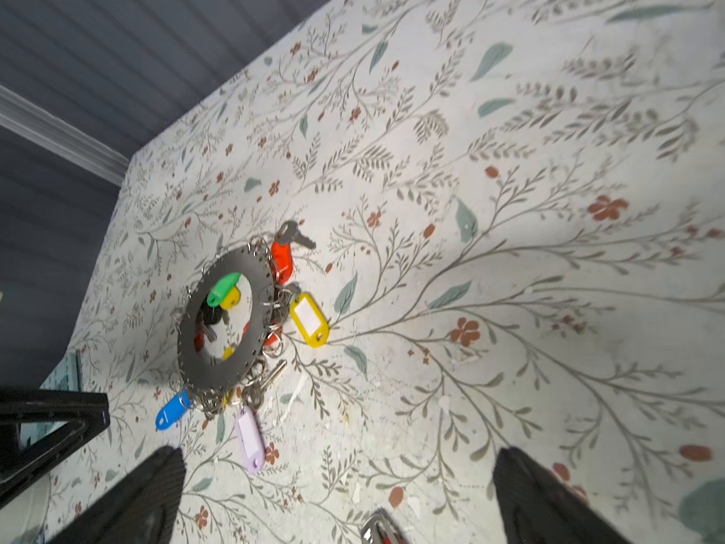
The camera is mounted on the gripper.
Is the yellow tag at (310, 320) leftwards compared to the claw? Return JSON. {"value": true}
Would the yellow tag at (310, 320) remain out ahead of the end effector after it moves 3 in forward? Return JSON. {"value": true}
